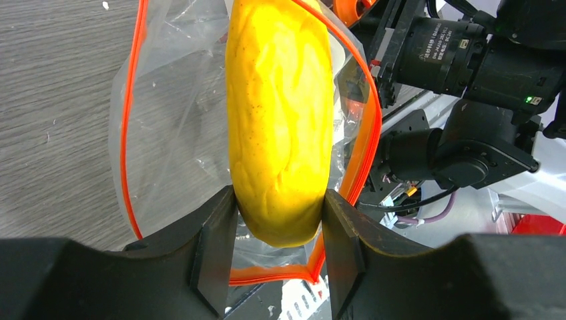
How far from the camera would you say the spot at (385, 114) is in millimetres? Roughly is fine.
386 mm.

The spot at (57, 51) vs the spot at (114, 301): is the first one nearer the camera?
No.

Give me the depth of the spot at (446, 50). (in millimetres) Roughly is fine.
221 mm.

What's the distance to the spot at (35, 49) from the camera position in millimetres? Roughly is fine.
184 mm.

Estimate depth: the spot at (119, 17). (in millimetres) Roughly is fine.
213 mm.

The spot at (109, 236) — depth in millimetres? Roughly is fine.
202 mm.

